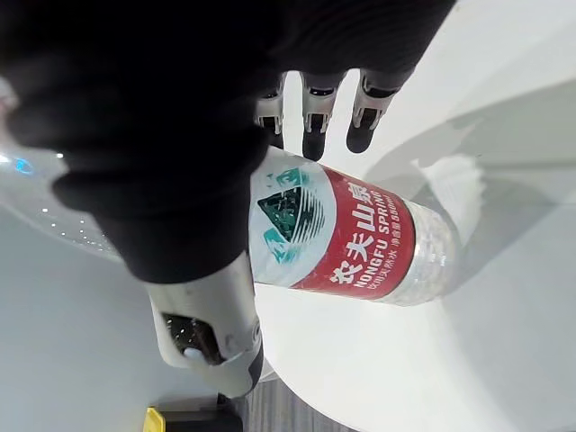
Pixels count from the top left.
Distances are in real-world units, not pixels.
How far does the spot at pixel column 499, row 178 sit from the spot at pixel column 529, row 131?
0.023 metres
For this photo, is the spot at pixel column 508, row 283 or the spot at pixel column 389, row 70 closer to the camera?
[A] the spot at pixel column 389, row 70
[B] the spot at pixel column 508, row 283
[A]
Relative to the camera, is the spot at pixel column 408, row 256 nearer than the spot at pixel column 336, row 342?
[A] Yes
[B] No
[A]
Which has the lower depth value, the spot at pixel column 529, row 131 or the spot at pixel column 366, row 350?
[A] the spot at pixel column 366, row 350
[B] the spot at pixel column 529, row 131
[B]
